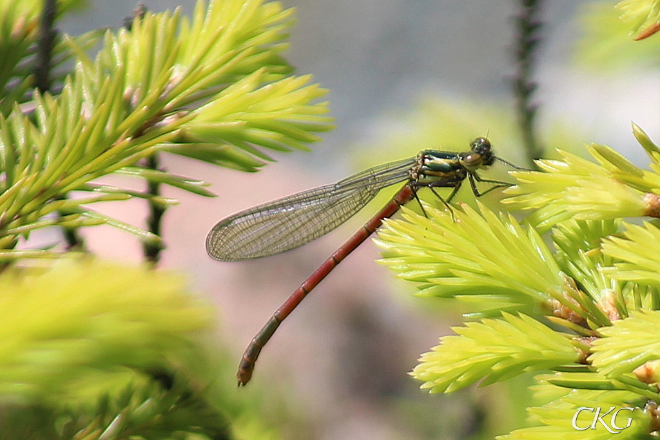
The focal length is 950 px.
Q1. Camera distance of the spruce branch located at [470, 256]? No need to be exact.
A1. 94 mm

